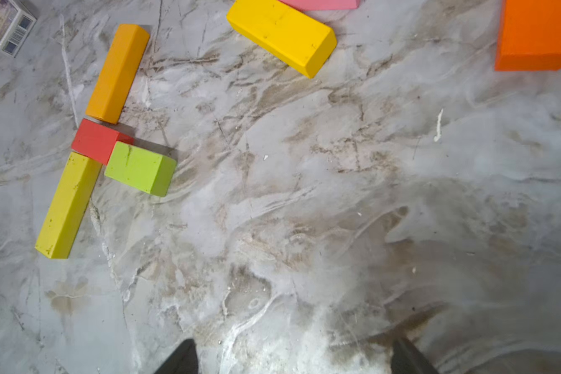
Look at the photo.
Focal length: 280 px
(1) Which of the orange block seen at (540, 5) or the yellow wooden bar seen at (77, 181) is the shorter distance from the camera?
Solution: the orange block
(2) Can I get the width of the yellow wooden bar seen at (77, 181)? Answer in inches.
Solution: about 1.2 in
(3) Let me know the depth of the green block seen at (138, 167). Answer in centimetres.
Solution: about 22.5 cm
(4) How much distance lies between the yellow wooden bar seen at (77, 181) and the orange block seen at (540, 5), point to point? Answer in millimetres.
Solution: about 347 mm
